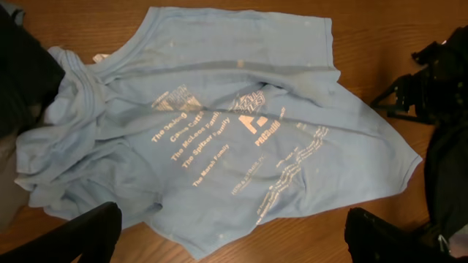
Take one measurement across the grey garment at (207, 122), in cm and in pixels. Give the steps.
Physical size ≈ 51.6 cm
Edge pixels: (19, 184), (336, 80)
Size in pixels = √((336 - 19)² + (184 - 80)²) = 334 px
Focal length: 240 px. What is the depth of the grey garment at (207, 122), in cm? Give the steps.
Distance = focal length × physical size / size in pixels = 240 × 51.6 / 334 = 37.1 cm
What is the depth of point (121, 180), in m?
0.334
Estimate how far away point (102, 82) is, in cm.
32.5
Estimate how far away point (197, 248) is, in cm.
37.3
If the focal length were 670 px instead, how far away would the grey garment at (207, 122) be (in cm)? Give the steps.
Distance = focal length × physical size / size in pixels = 670 × 51.6 / 334 = 103.5 cm
